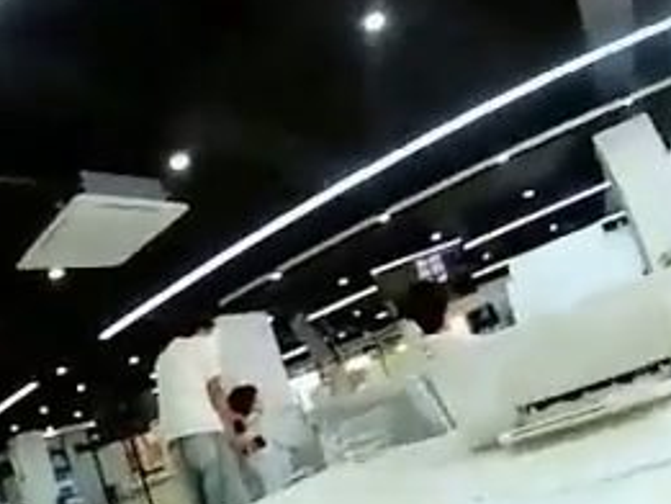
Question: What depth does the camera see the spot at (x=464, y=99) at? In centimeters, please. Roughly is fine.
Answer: 413 cm

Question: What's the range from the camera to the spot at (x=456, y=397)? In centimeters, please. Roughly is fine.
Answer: 73 cm

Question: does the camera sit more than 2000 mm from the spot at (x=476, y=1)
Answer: yes

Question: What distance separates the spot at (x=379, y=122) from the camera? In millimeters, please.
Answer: 4155 mm

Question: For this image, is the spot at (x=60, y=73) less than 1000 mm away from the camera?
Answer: no

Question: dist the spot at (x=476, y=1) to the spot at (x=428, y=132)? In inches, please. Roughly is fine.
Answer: 51 in

